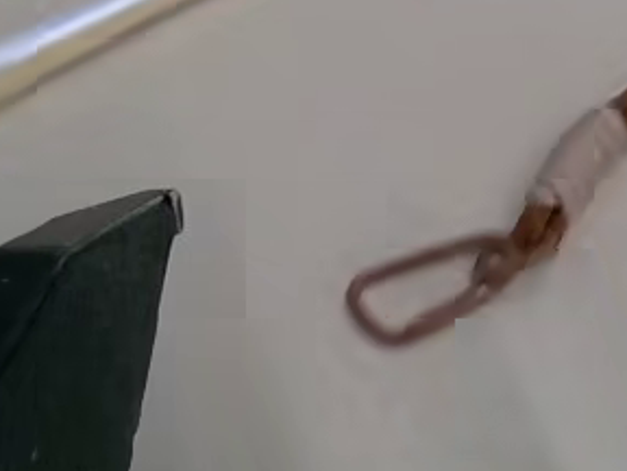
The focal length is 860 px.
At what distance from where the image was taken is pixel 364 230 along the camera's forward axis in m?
0.207

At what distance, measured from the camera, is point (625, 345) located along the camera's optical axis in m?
0.186

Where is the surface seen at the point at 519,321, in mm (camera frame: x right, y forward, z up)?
(46, 192, -19)

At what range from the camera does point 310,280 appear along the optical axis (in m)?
0.203

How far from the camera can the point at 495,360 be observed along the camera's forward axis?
18.8 centimetres

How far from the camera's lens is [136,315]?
9.5 cm

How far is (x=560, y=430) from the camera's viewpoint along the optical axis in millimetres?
179

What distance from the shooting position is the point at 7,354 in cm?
6.9

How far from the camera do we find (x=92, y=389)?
83 millimetres

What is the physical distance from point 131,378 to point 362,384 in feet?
0.329

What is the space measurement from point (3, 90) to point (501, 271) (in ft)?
0.448

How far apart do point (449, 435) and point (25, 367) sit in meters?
0.125

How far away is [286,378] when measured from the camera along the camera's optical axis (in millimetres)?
191

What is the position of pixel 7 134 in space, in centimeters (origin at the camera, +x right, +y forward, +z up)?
(-7.8, 23.3, 2.7)

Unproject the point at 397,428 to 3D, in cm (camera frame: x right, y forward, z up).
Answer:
(1.8, 18.3, -4.0)

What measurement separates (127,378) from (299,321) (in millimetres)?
106
